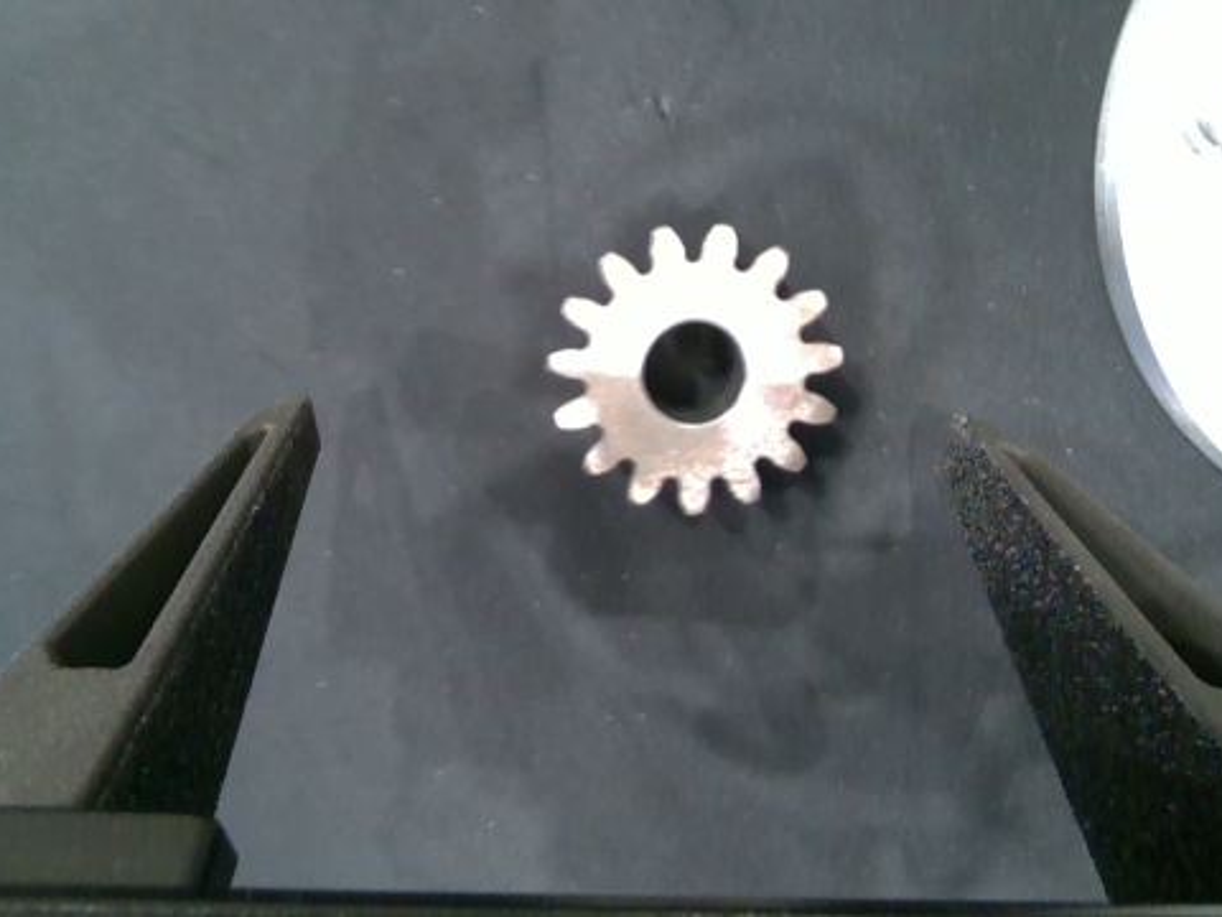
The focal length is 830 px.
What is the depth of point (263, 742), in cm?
16.5
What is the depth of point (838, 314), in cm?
13.9
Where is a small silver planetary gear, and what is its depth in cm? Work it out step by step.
Pixel: (693, 368)
Edges: (561, 375), (841, 363)
Apparent span = √((841 − 561)² + (375 − 363)²) = 280 px
Actual span ≈ 4.0 cm
Distance from the camera = focal length × actual span / apparent span = 830 × 4.0 / 280 = 11.9 cm
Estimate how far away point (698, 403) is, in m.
0.132
